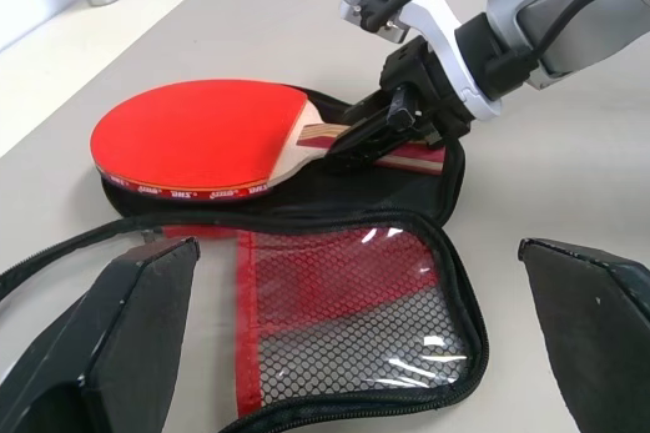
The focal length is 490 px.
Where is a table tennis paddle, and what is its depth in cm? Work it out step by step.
Position in the image: (194, 140)
Endpoints: (91, 140), (333, 140)
Span in pixels = 333 - 91 = 242 px
Physical span ≈ 17.5 cm
Depth = focal length × physical span / span in pixels = 490 × 17.5 / 242 = 35.4 cm
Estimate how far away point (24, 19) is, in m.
0.65
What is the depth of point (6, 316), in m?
0.29
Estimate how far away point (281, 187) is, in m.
0.33
